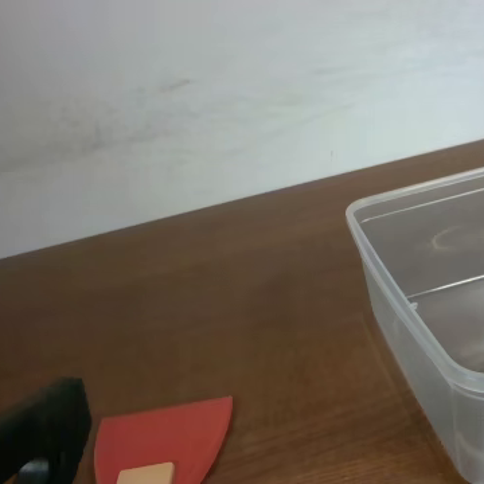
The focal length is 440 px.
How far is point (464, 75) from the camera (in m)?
0.605
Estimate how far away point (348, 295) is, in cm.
39.4
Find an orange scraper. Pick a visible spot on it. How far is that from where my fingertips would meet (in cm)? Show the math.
Where the fingertips would meet: pixel (294, 397), depth ~ 9.5 cm
Orange scraper: pixel (176, 434), depth ~ 29.1 cm
Ahead = object depth - fingertip depth = 29.1 - 9.5 = 19.6 cm
Right of the fingertips ~ -8.1 cm
Down from the fingertips ~ 9.5 cm
Distance = sqrt(ahead**2 + right**2 + down**2) = sqrt(19.6**2 + (-8.1)**2 + 9.5**2) = 23.2 cm
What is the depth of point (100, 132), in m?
0.551
